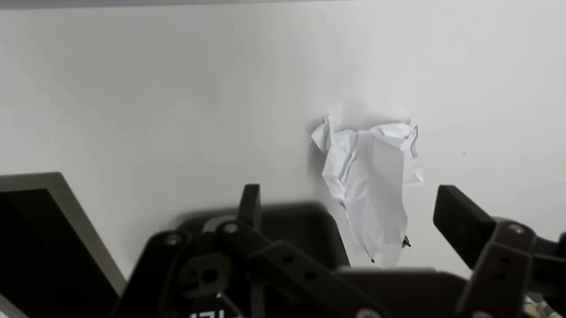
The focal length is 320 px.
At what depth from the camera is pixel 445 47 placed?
9.50 inches

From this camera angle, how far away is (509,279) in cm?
8.3

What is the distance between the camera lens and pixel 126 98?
238mm

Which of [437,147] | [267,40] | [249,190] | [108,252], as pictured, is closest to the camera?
[249,190]

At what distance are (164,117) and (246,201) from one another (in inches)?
5.82

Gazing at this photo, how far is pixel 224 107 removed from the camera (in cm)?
25.3

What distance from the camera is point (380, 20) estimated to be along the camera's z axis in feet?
0.729

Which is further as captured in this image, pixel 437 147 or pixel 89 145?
pixel 437 147

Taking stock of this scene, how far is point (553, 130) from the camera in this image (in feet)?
1.025

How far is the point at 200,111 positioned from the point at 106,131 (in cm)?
7.6

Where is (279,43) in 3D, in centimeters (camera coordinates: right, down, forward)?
(-0.4, -8.1, 22.5)

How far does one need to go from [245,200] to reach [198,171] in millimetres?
167

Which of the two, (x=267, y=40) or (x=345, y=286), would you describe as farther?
(x=267, y=40)

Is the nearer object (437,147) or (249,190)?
(249,190)

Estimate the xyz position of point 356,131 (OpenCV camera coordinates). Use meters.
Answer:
(0.062, -0.026, 0.284)

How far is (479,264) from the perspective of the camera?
0.292 feet

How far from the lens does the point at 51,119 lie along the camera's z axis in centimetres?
24.3

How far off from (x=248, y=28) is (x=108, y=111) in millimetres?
123

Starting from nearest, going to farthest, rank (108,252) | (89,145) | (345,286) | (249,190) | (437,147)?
(345,286), (249,190), (89,145), (437,147), (108,252)

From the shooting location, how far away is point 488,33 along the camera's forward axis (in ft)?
0.779

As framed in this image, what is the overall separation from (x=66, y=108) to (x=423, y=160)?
12.22 inches

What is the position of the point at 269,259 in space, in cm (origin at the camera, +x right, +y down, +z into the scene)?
(-0.4, 2.8, 9.1)

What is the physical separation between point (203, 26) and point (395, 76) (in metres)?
0.146
